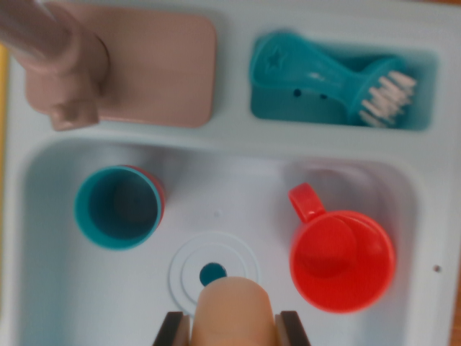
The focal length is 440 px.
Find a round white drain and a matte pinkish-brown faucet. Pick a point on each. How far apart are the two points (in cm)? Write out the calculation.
Round white drain: pixel (189, 268), depth ≈ 28.9 cm
Matte pinkish-brown faucet: pixel (65, 65), depth ≈ 15.6 cm
Difference in the image plane ≈ 10.3 cm
Depth difference = 28.9 - 15.6 = 13.3 cm
Straight-line distance = sqrt(difference in the image plane^2 + depth difference^2) = sqrt(10.3^2 + 13.3^2) = 16.8 cm
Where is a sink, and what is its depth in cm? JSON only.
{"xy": [50, 289], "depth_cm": 26.0}
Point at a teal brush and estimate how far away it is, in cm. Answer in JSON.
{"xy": [335, 81], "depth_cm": 22.9}
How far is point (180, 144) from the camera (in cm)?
22.0
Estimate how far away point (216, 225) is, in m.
0.287
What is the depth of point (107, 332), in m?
0.290
